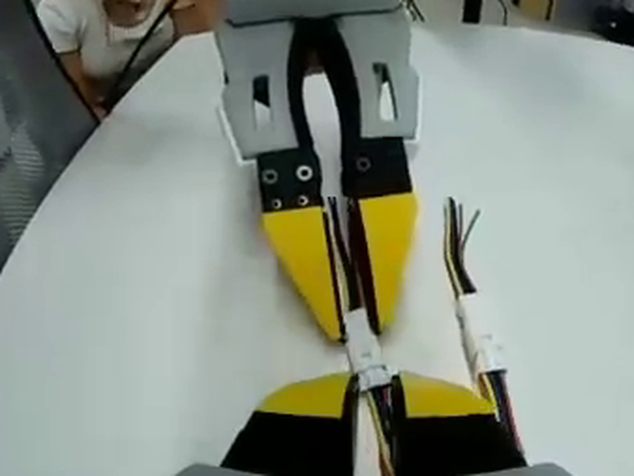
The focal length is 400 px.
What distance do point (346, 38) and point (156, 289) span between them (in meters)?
0.14

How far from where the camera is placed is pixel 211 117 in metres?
0.29

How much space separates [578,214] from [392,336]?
0.439 ft

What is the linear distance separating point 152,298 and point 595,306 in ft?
0.65

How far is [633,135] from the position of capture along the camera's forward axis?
251 mm

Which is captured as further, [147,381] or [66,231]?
[66,231]

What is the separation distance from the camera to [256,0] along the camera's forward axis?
131 millimetres

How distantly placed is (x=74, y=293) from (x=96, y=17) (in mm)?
668

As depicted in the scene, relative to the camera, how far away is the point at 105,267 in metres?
0.18

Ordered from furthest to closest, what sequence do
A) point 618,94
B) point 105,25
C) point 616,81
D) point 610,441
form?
1. point 105,25
2. point 616,81
3. point 618,94
4. point 610,441

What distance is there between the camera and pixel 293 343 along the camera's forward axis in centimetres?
14.7

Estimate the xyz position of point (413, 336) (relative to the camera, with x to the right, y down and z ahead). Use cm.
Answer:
(3.6, 3.8, 14.5)

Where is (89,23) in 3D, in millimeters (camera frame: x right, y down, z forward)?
(-447, -386, 578)

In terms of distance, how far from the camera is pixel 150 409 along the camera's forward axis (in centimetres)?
12.8

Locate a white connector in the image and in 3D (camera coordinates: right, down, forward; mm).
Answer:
(481, 351), at (58, 43, 132)

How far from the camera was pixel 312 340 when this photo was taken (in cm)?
14.8

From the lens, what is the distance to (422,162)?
23.1 centimetres

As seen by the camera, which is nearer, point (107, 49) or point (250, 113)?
point (250, 113)
